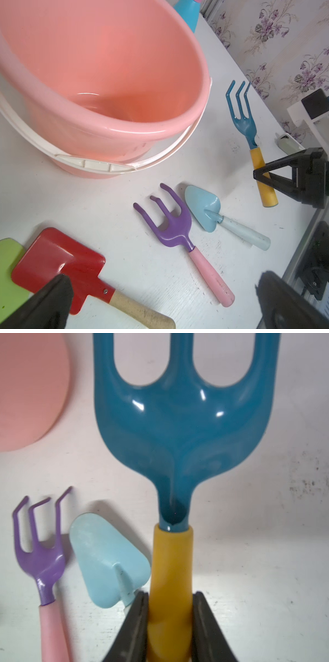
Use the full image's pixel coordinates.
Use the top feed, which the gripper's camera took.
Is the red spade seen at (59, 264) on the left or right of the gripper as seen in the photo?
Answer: left
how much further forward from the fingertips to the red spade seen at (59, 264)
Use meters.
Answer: about 0.107 m
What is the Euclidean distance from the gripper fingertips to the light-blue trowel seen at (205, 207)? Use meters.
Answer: about 0.291 m
